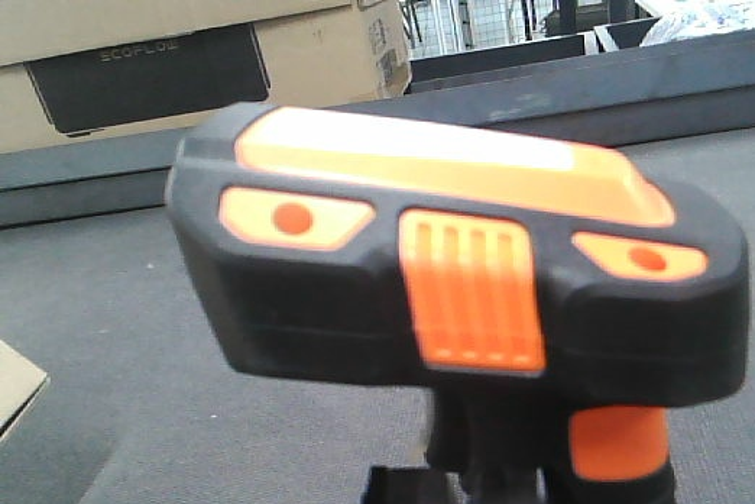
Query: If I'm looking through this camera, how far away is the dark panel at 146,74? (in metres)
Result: About 0.719 metres.
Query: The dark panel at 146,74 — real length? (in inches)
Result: It comes to about 9.3 inches.
